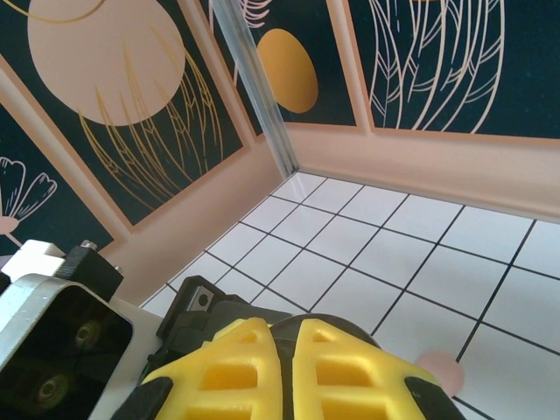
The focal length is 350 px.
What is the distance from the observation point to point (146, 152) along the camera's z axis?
67.6cm

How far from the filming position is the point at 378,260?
545 millimetres

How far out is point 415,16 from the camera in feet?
1.57

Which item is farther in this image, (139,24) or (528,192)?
(139,24)

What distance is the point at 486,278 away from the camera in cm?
45.6

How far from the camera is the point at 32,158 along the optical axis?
1.827 feet

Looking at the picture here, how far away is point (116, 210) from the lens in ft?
2.17

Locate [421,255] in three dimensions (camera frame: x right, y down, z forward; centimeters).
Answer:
(21.4, 6.4, 52.2)

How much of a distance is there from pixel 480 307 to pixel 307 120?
0.51 m

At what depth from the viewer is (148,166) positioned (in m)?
0.68

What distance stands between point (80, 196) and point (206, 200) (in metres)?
0.26

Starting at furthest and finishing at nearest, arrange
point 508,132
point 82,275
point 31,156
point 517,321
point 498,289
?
1. point 31,156
2. point 508,132
3. point 498,289
4. point 517,321
5. point 82,275

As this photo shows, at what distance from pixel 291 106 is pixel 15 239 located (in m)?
0.59

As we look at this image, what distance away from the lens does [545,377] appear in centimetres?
34.8

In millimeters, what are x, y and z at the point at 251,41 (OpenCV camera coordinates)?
(-60, -367, 734)

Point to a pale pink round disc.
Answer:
(442, 371)

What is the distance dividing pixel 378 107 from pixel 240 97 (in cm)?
32.3

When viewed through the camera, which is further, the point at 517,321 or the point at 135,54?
the point at 135,54
